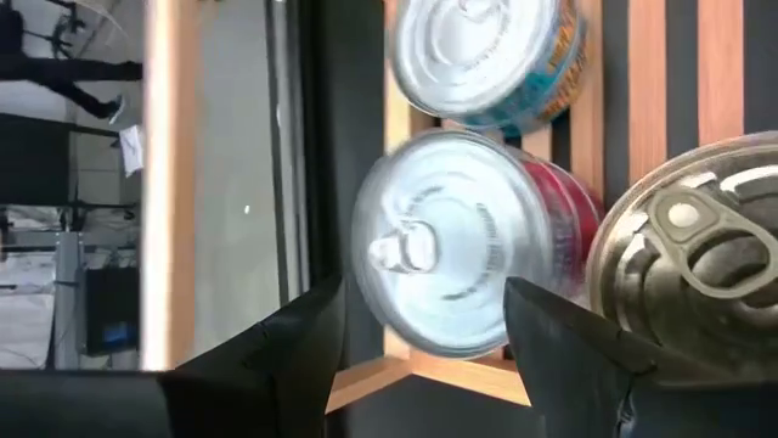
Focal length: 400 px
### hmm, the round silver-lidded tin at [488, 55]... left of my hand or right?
That's right.

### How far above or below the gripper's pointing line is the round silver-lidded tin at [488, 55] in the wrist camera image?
Moving 2.6 inches up aligns it.

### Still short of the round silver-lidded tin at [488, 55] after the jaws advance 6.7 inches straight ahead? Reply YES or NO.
NO.

